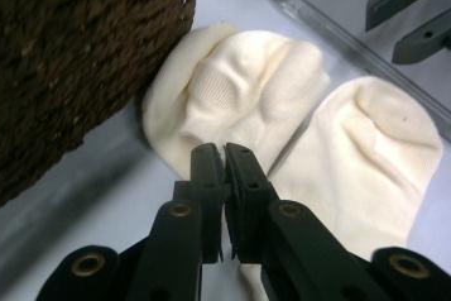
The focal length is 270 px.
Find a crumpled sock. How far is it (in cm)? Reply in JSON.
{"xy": [241, 86], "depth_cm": 10.5}
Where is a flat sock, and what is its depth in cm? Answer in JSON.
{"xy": [368, 162], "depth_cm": 13.1}
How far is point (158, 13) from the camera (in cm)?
11.3
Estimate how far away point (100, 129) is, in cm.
14.0
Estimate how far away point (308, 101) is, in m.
0.112
